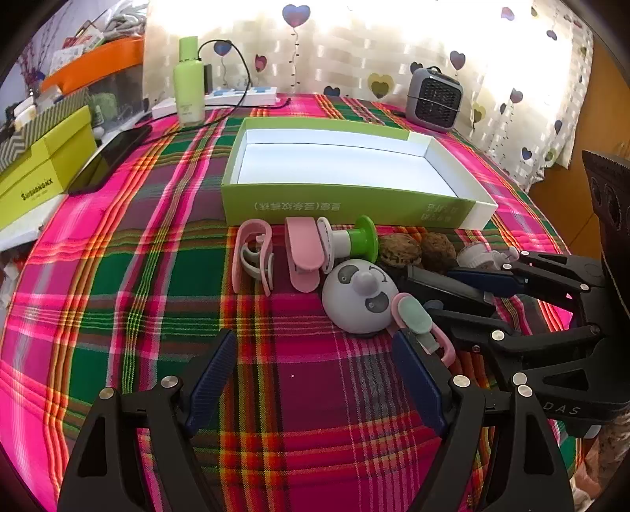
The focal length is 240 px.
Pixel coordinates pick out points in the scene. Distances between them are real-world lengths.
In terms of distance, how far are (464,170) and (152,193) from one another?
324 millimetres

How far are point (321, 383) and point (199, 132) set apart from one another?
338 millimetres

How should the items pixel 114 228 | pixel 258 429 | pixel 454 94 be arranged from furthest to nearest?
1. pixel 454 94
2. pixel 114 228
3. pixel 258 429

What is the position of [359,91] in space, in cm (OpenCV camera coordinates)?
(11.3, -45.2, 49.5)

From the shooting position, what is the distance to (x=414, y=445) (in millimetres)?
91

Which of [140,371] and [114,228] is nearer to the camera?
[140,371]

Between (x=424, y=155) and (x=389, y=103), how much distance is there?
1.186 ft

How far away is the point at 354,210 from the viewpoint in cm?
16.9

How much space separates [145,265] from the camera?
139 mm

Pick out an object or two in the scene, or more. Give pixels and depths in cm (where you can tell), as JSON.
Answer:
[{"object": "small grey heater", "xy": [432, 99], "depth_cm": 35.0}, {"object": "phone", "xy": [110, 158]}, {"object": "panda-faced dome", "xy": [360, 295], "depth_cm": 12.3}, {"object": "green bottle", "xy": [189, 83], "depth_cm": 23.8}, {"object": "power strip", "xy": [236, 95], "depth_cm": 34.1}, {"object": "shallow green box", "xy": [346, 205], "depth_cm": 16.3}]

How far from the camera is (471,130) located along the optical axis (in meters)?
0.516

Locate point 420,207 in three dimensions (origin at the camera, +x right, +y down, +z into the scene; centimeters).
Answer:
(8.1, -4.7, 17.1)

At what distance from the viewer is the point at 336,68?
432 millimetres

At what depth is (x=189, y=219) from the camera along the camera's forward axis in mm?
168

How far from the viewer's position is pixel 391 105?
51.1 centimetres

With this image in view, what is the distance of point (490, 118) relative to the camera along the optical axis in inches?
20.00

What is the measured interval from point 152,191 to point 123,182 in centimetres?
6.0

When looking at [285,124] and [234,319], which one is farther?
[285,124]
